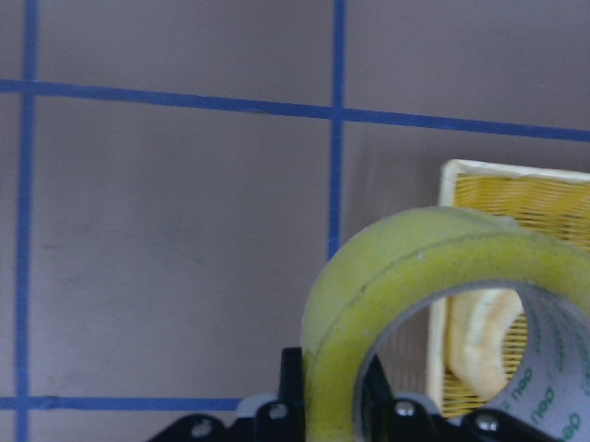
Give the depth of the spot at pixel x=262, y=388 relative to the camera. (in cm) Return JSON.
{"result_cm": 34.3}
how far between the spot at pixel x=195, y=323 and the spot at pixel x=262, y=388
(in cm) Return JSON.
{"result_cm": 7.5}
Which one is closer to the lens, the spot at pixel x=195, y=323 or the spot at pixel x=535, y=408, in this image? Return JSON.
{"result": "spot at pixel x=535, y=408"}
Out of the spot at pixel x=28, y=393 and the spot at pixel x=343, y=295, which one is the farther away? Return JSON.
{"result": "spot at pixel x=28, y=393"}
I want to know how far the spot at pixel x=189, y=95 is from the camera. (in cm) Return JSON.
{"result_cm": 33.4}
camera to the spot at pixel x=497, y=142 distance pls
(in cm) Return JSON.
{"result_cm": 36.5}
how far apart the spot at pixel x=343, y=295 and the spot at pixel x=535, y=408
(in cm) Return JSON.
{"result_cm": 10.8}
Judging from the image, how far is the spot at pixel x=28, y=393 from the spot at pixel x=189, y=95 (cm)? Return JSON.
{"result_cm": 26.0}
